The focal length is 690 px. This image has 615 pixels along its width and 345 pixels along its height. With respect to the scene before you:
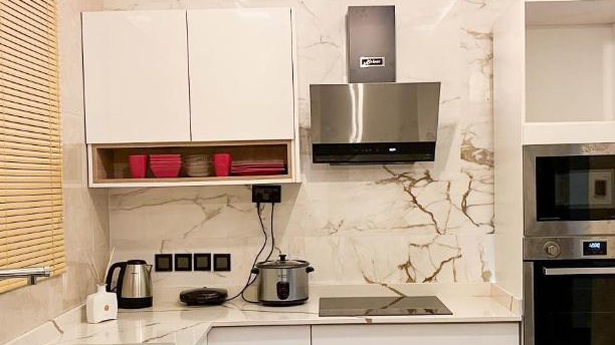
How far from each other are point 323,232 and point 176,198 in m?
0.75

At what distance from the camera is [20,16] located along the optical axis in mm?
2548

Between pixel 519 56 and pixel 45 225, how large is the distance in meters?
2.01

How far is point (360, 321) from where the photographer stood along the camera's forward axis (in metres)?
2.88

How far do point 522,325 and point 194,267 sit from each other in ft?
5.21

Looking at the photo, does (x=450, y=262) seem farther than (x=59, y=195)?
Yes

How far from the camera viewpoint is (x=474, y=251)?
3405 millimetres

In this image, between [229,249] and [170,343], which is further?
[229,249]

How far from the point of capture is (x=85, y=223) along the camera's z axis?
3131mm

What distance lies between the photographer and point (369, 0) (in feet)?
11.3

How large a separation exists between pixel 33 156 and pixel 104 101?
0.61 m

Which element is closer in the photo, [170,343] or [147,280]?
[170,343]

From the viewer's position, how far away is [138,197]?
11.4 feet

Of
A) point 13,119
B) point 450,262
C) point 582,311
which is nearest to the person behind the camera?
point 13,119

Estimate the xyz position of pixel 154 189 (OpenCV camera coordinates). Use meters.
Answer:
(-0.76, 0.08, 3.48)

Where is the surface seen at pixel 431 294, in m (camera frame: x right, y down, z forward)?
(0.62, 0.61, 3.41)

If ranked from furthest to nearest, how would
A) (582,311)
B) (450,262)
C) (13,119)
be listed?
(450,262), (582,311), (13,119)

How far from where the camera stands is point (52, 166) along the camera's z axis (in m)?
2.75

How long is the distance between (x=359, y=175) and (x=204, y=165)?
0.76 meters

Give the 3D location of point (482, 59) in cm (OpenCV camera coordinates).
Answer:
(86, -56, 341)

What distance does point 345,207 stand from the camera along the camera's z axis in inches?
136

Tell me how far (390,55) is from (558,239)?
3.75 ft

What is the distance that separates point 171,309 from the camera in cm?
326
